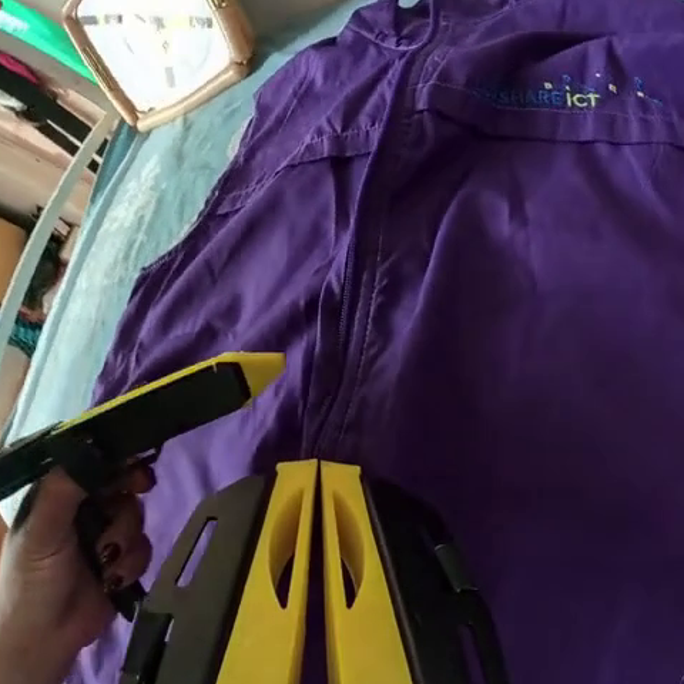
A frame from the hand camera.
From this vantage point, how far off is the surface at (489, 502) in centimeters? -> 17.5cm
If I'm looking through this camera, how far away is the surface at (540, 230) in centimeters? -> 22.7cm
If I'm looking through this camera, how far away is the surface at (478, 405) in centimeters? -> 20.0cm
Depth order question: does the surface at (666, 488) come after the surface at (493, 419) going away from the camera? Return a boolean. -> false
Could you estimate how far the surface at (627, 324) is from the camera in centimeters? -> 17.9cm
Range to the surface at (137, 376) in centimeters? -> 36.2cm
